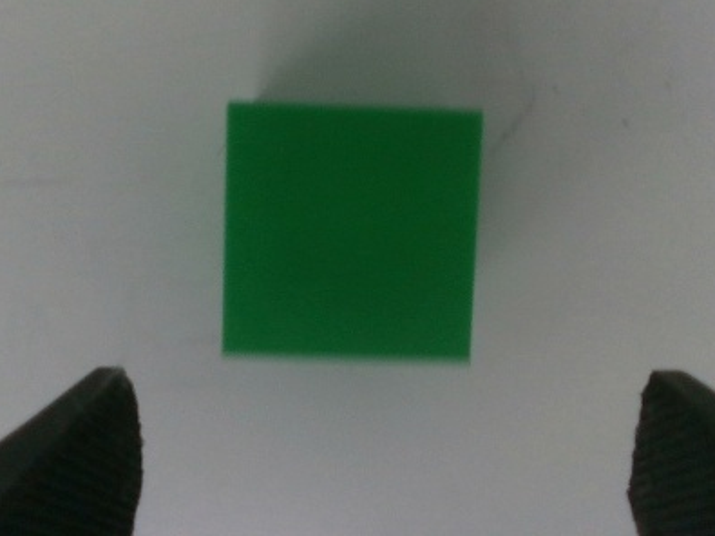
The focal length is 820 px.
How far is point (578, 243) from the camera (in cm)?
20.5
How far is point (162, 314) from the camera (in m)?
0.206
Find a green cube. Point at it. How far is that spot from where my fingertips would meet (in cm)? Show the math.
Where the fingertips would meet: pixel (382, 434), depth ≈ 11.9 cm
Green cube: pixel (350, 229), depth ≈ 15.5 cm
Forward = object depth - fingertip depth = 15.5 - 11.9 = 3.6 cm
Right of the fingertips ≈ -0.4 cm
Down from the fingertips ≈ -2.9 cm
Total distance = √(forward² + right² + down²) = √(3.6² + (-0.4)² + (-2.9)²) = 4.6 cm
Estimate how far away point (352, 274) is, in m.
0.155
